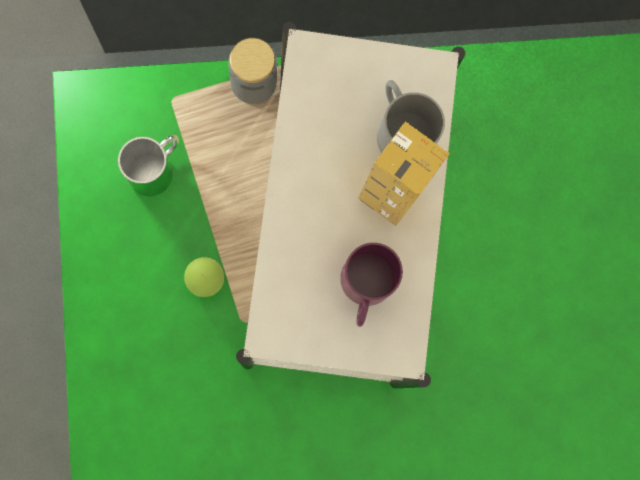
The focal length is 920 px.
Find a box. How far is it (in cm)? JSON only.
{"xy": [401, 173], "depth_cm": 118.3}
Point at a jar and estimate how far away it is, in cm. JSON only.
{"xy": [253, 70], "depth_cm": 160.8}
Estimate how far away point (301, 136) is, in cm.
141.0
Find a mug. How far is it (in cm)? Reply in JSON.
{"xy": [370, 276], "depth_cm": 137.7}
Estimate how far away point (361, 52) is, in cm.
143.8
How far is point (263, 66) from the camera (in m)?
1.610
